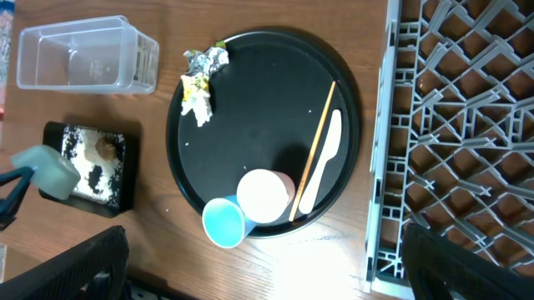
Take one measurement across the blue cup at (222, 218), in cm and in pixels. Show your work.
Actual size ≈ 7.5 cm
Endpoints: (210, 201), (240, 241)
Apparent size = √((240 - 210)² + (241 - 201)²) = 50 px
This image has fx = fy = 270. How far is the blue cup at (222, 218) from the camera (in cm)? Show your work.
Depth = focal length × actual size / apparent size = 270 × 7.5 / 50 = 40.5 cm
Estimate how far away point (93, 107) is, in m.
0.64
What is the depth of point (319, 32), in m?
0.45
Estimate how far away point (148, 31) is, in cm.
58.2
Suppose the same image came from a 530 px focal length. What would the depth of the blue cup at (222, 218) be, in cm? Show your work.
Depth = focal length × actual size / apparent size = 530 × 7.5 / 50 = 79.5 cm
